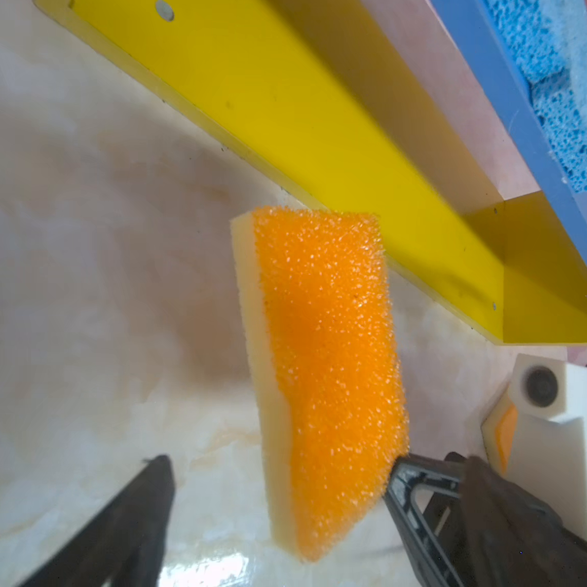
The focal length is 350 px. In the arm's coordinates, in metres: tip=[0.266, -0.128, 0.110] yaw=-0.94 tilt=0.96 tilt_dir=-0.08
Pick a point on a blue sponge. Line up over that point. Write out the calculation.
Blue sponge: pixel (534, 1)
Where the gripper would land: (165, 424)
Gap right in the picture ≈ 0.054 m
Gap up in the picture ≈ 0.144 m
Picture right, in the arm's axes = (cos(yaw), sin(yaw)) = (cos(-0.94), sin(-0.94)) = (0.590, -0.808)
Picture up, in the arm's axes = (-sin(yaw), cos(yaw)) = (0.808, 0.590)
Move = gap right × picture right + gap up × picture up = 0.054 × (0.590, -0.808) + 0.144 × (0.808, 0.590) = (0.148, 0.041) m
Goal = tip + move = (0.266, -0.128) + (0.148, 0.041) = (0.414, -0.087) m
Length of the move = √(0.148² + 0.041²) = 0.154 m
Lined up already (within 0.02 m)? 0.154 ≥ 0.02, so no
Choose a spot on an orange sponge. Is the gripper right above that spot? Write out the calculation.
Orange sponge: pixel (308, 256)
Where the gripper would land: (165, 424)
Gap right in the picture ≈ 0.017 m
Gap up in the picture ≈ 0.066 m
Picture right, in the arm's axes = (cos(yaw), sin(yaw)) = (cos(-0.94), sin(-0.94)) = (0.590, -0.808)
Picture up, in the arm's axes = (-sin(yaw), cos(yaw)) = (0.808, 0.590)
Move = gap right × picture right + gap up × picture up = 0.017 × (0.590, -0.808) + 0.066 × (0.808, 0.590) = (0.063, 0.025) m
Goal = tip + move = (0.266, -0.128) + (0.063, 0.025) = (0.329, -0.103) m
Length of the move = √(0.063² + 0.025²) = 0.068 m
Lined up (within 0.02 m)? 0.068 ≥ 0.02, so no
